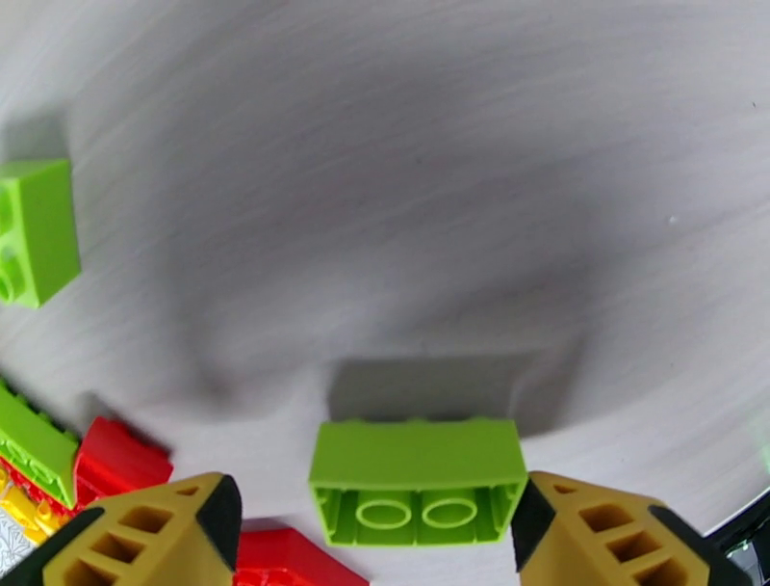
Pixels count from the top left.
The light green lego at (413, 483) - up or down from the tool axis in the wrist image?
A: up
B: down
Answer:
A
